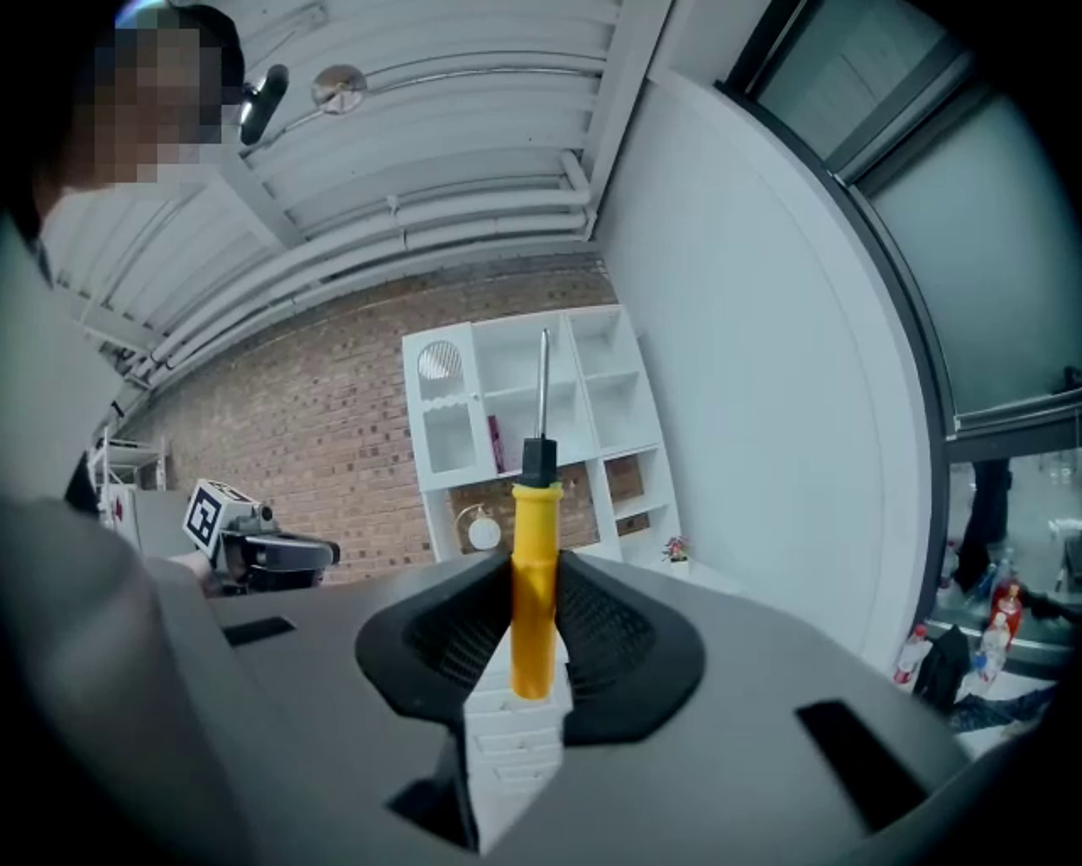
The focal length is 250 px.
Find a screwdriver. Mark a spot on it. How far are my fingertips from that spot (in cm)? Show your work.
Where the fingertips would meet: at (525, 549), depth ≈ 10.7 cm
Screwdriver: at (531, 575), depth ≈ 9.7 cm
Forward = object depth − fingertip depth = 9.7 − 10.7 = -1.0 cm
Right of the fingertips ≈ 0.3 cm
Down from the fingertips ≈ 0.7 cm
Straight-line distance = √(forward² + right² + down²) = √((-1.0)² + 0.3² + 0.7²) = 1.3 cm
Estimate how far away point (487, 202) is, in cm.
101.8
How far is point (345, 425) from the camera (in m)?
1.250
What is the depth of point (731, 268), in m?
0.665
